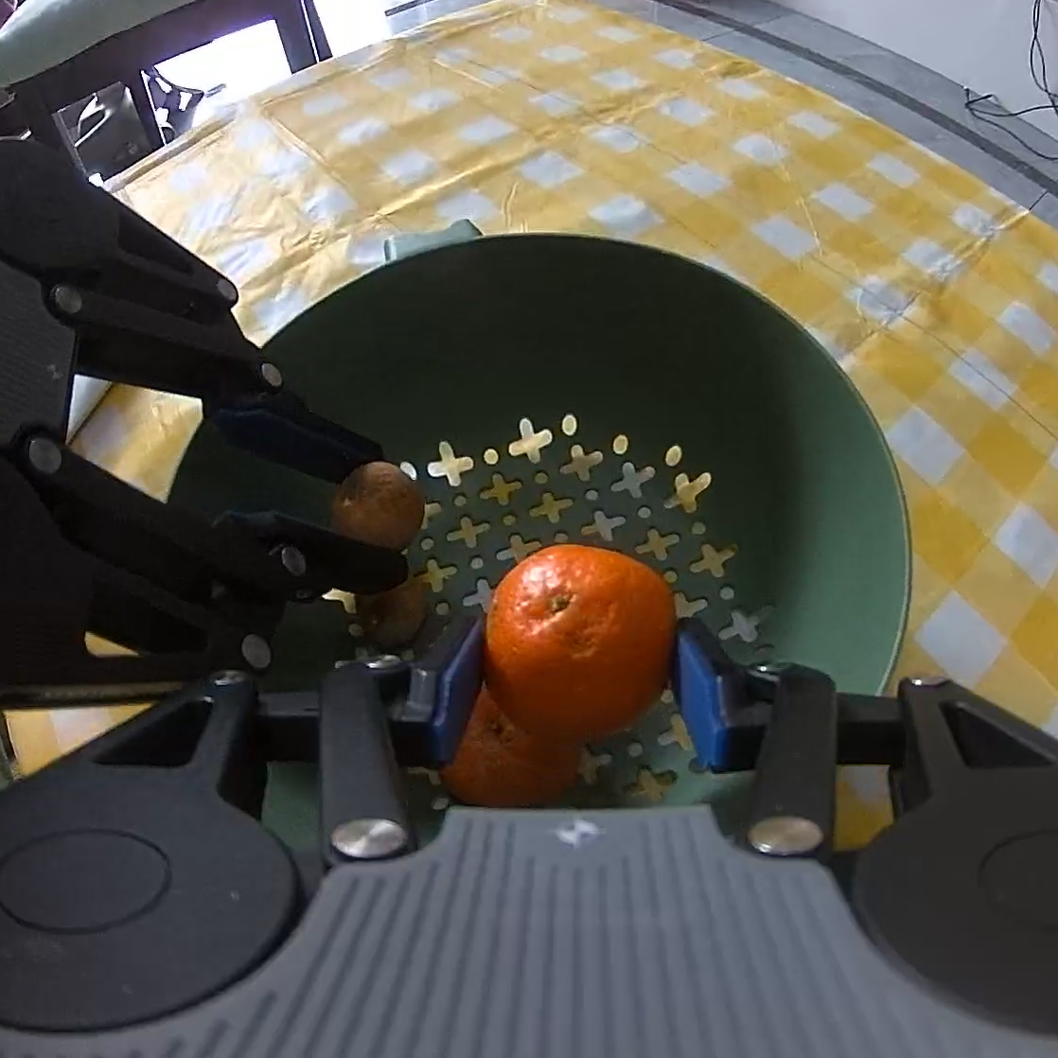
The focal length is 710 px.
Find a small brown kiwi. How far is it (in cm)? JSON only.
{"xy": [377, 508], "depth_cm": 18.8}
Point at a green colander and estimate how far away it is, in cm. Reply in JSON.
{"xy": [560, 389], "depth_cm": 26.2}
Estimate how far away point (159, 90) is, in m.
1.303
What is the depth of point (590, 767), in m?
0.206
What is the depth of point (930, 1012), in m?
0.031
